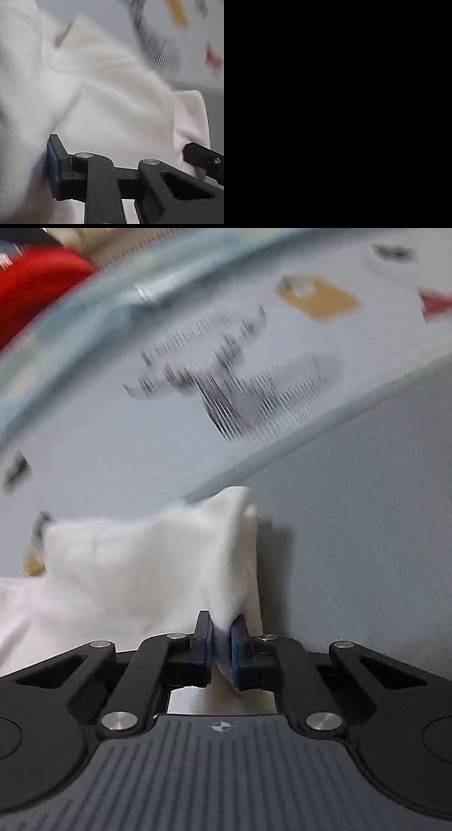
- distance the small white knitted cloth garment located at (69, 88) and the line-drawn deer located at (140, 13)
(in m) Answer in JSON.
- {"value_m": 0.290}
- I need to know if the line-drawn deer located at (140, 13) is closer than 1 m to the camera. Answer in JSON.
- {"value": true}
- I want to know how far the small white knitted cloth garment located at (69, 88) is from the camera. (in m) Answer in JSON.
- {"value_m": 0.192}
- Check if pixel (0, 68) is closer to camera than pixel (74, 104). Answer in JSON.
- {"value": true}
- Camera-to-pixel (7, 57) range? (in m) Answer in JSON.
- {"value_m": 0.159}
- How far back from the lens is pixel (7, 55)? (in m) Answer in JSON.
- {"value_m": 0.159}
